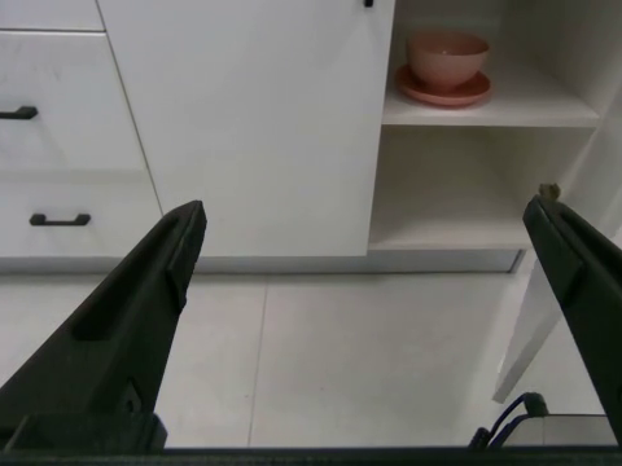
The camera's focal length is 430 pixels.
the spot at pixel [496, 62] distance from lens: 85.2 centimetres.
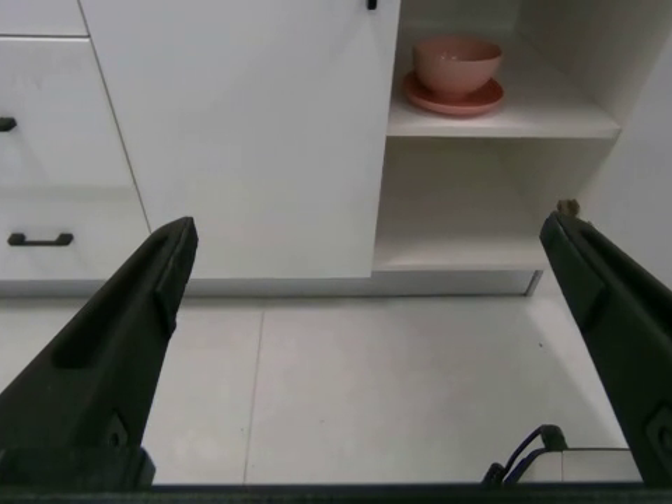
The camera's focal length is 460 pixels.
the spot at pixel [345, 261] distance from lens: 84.3 centimetres.
